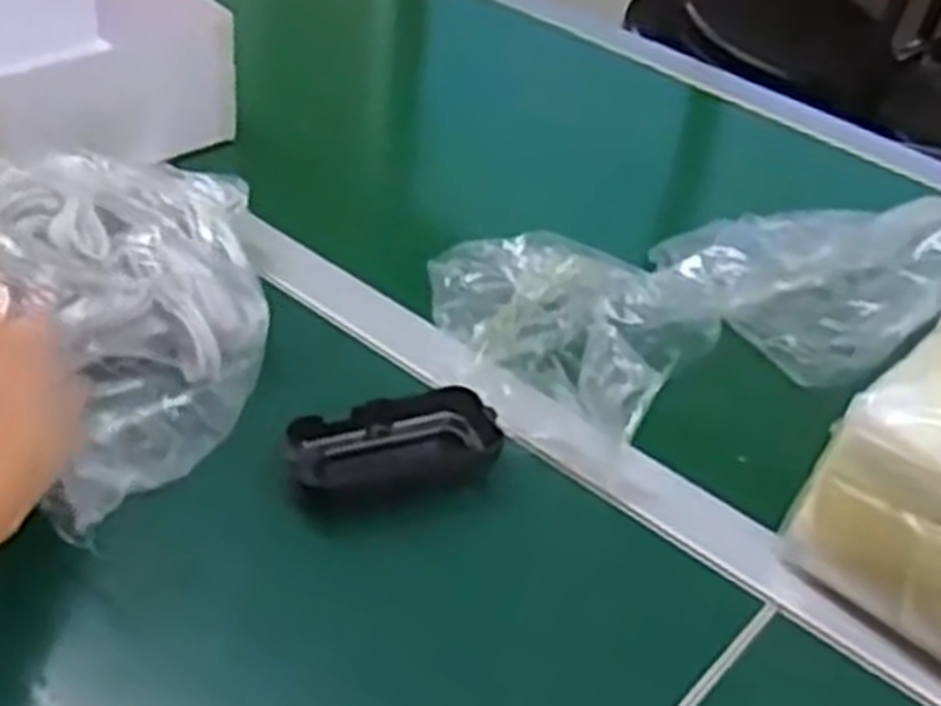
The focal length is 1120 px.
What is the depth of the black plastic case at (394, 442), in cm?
59.9
